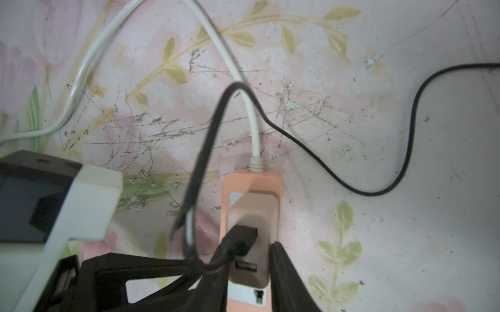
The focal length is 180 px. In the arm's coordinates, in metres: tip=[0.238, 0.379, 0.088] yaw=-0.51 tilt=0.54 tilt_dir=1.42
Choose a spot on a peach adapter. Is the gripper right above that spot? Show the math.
Peach adapter: pixel (251, 210)
Where the gripper would land: (248, 252)
Offset right in the image ≈ 0.003 m
Offset up in the image ≈ 0.022 m
Image right, in the arm's axes = (cos(yaw), sin(yaw)) = (cos(-0.51), sin(-0.51)) = (0.873, -0.488)
Image up, in the arm's axes = (-sin(yaw), cos(yaw)) = (0.488, 0.873)
Move = offset right × image right + offset up × image up = 0.003 × (0.873, -0.488) + 0.022 × (0.488, 0.873) = (0.013, 0.018) m
Goal = tip + move = (0.238, 0.379) + (0.013, 0.018) = (0.251, 0.397) m
Length of the move = √(0.013² + 0.018²) = 0.022 m
Lined up (within 0.02 m)? 0.022 ≥ 0.02, so no
